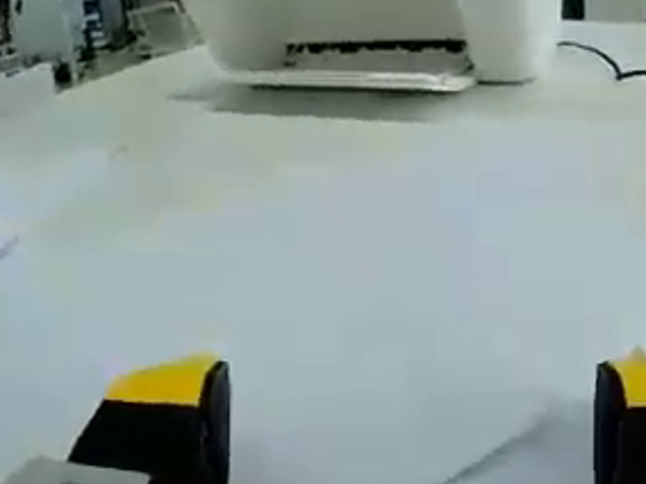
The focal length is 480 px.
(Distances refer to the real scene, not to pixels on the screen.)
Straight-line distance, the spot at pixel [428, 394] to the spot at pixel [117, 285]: 15.4 cm.
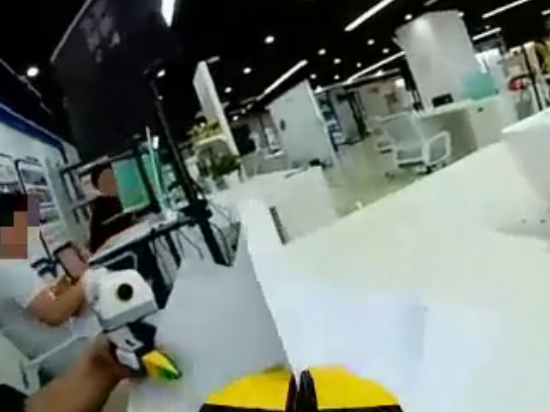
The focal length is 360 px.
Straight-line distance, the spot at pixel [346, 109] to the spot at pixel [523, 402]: 512.0 cm.
